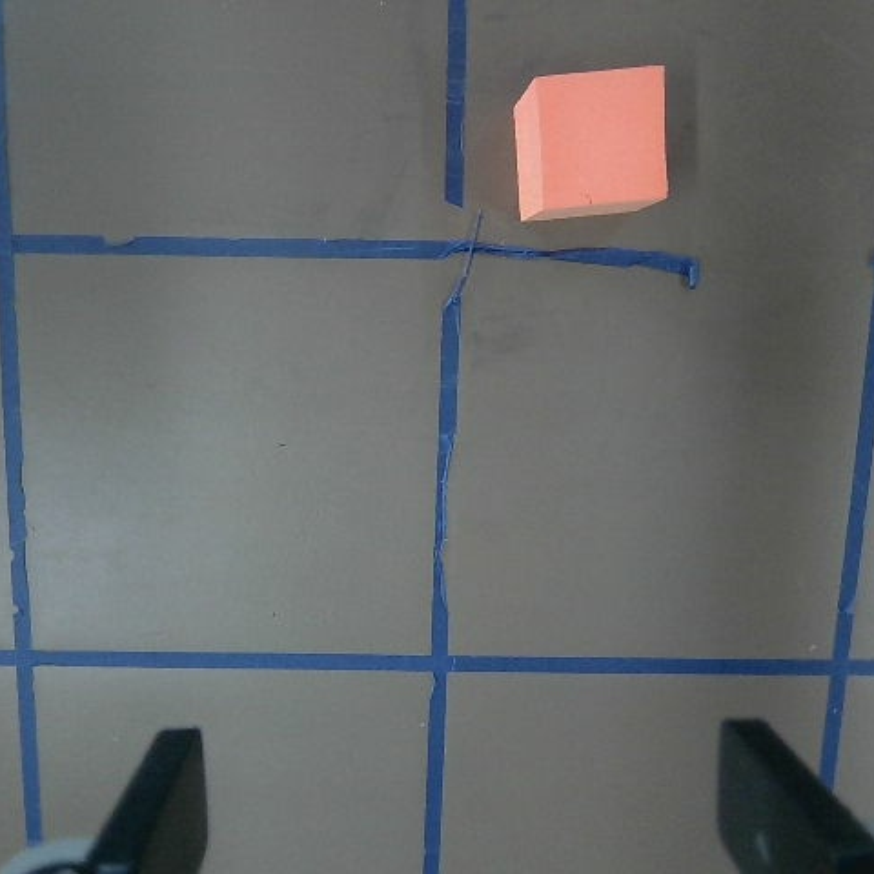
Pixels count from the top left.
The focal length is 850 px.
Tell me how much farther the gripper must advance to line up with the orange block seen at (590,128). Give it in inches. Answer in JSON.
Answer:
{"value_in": 10.0}
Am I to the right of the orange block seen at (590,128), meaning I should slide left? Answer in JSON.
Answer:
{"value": false}
